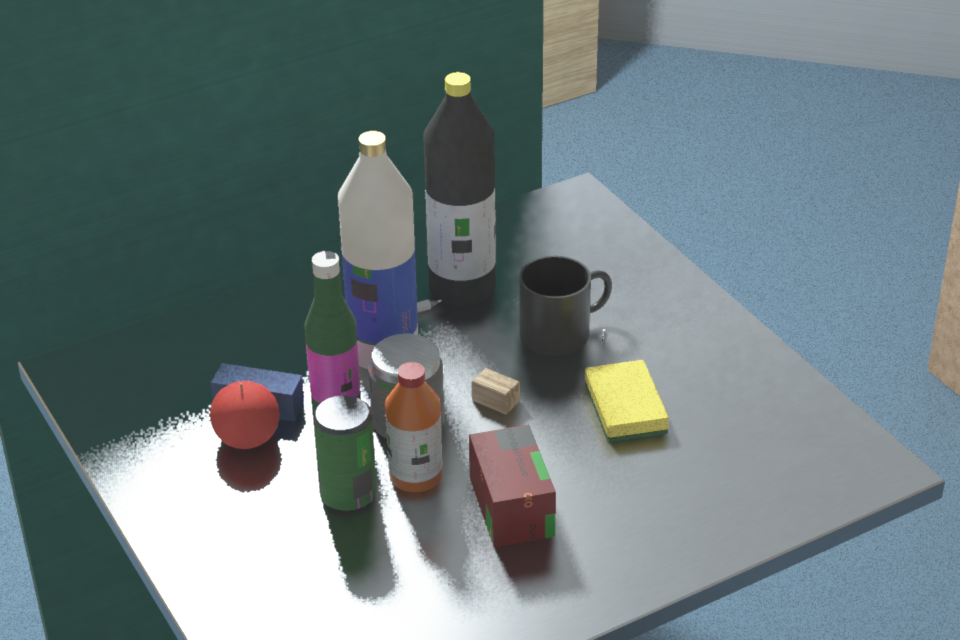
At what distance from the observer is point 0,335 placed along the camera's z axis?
8.100 feet

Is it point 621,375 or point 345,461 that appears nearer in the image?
point 345,461

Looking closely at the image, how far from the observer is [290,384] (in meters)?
2.22

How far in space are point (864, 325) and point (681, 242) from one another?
460 millimetres

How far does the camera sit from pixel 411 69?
2581 mm

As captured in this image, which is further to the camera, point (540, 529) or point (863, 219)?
point (863, 219)

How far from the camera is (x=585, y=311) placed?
2.31m

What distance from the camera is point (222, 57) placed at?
7.919 ft

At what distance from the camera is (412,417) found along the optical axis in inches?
81.15

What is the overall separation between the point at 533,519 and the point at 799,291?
1.97 meters

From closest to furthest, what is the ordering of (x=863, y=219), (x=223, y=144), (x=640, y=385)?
(x=640, y=385) < (x=223, y=144) < (x=863, y=219)

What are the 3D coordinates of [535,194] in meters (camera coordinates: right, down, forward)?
(0.078, -0.176, 2.610)

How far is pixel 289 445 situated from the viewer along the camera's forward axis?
219.4 centimetres

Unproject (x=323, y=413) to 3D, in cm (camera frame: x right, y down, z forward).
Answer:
(-17.3, 10.3, 205.1)

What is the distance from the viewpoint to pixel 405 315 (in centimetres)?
226.5

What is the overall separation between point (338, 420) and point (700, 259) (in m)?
2.06

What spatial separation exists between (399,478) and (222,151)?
1.991ft
